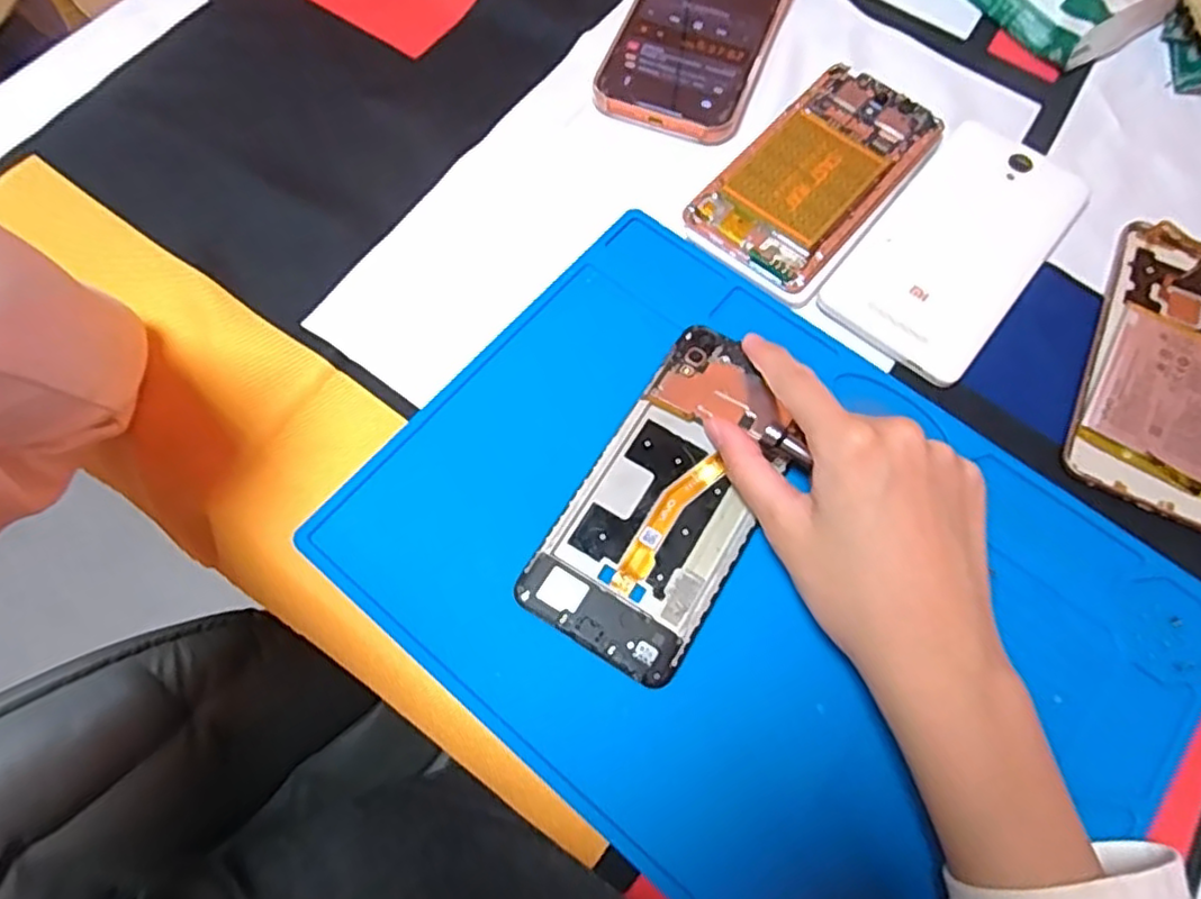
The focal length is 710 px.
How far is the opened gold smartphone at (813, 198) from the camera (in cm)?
36.5
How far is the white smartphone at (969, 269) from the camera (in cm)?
35.4
